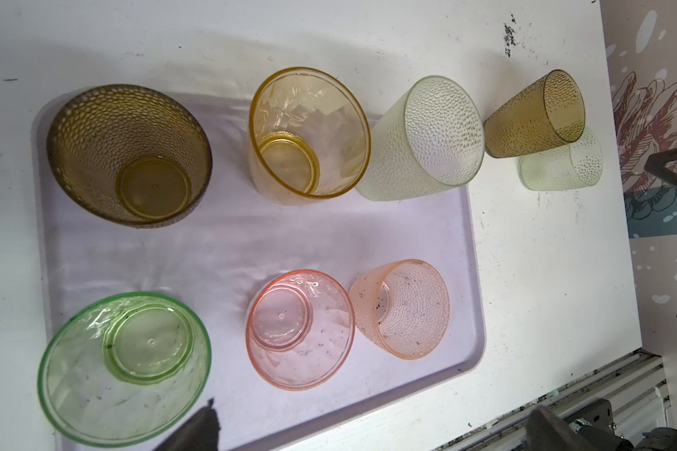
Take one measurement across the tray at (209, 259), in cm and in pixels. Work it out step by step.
Real span ≈ 38.7 cm
Edges: (43, 289), (474, 257)
Span in the image = √((474 − 43)² + (289 − 257)²) = 432 px
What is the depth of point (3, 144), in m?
0.21
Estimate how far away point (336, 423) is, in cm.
29.1
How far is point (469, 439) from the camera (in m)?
0.38
